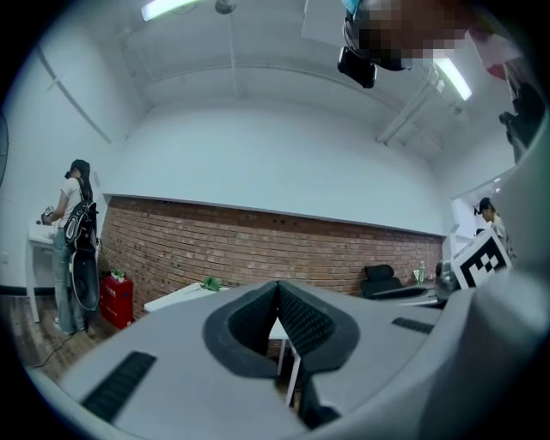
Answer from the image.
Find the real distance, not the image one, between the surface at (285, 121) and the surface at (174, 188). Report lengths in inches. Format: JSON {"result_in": 55.0}
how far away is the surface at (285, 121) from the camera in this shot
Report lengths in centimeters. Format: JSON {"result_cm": 131.4}
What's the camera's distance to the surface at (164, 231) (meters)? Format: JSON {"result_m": 1.013}
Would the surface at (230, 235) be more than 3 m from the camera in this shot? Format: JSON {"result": false}
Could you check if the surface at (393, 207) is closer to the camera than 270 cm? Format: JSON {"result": true}
